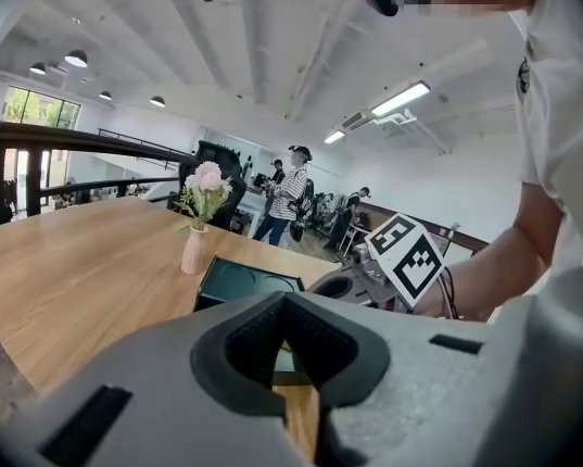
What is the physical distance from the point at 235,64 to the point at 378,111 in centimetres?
368.4

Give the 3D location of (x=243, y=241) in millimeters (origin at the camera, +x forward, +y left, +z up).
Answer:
(735, 219, -40)

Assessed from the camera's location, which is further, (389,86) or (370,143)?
(370,143)

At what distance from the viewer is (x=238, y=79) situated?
3397 mm

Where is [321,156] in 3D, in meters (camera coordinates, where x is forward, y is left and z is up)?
(5.215, -1.075, 2.610)

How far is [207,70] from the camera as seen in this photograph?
292.3cm

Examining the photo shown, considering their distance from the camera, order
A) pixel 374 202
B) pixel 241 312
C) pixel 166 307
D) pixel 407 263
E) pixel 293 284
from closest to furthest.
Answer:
pixel 241 312
pixel 407 263
pixel 166 307
pixel 293 284
pixel 374 202

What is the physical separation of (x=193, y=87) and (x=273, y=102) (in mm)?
2837

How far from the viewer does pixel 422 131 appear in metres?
2.07

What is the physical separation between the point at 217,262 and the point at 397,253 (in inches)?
14.53

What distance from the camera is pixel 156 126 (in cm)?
389.8

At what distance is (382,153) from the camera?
418.2 centimetres

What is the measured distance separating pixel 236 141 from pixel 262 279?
5732 mm

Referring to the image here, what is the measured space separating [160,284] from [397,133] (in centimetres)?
485.0

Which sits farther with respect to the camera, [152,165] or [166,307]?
[152,165]

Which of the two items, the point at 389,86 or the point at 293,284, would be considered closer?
the point at 293,284

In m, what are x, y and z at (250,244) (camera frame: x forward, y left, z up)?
(0.730, 0.186, -0.054)

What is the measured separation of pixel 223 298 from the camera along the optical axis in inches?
11.39

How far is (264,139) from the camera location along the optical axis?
4806 millimetres

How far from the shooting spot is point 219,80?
3.39 m

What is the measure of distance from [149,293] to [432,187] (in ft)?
13.04

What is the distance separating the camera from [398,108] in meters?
1.99

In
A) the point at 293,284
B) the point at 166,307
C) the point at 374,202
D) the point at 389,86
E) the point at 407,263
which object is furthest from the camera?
the point at 374,202
